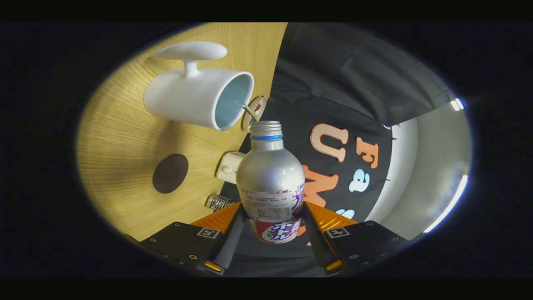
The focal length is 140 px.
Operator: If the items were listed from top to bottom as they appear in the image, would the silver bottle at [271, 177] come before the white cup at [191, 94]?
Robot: no
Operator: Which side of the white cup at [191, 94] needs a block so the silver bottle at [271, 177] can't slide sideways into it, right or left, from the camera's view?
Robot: right
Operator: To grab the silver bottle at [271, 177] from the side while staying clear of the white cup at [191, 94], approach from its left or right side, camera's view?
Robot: right
